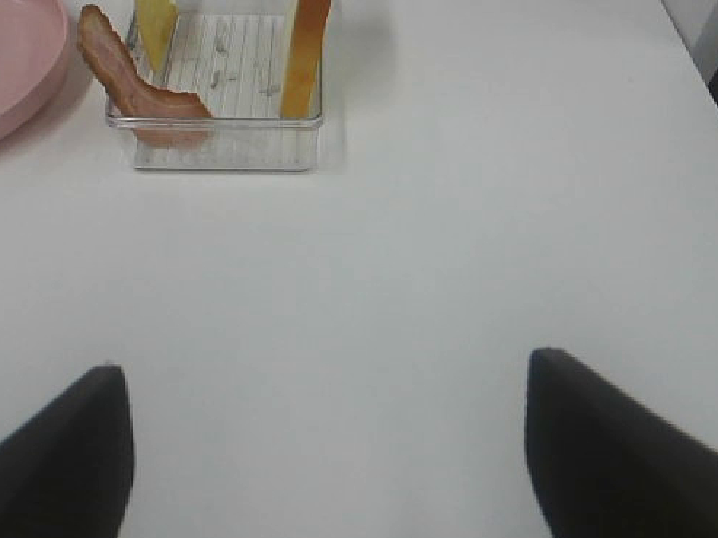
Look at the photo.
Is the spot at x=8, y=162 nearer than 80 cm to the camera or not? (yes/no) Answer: yes
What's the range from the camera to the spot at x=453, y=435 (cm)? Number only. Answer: 36.7
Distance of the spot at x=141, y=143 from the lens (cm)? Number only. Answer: 44.2
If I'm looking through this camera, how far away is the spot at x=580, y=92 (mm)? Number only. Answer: 526
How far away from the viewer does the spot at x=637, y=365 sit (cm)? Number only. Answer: 39.7
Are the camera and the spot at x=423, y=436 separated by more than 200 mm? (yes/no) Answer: yes
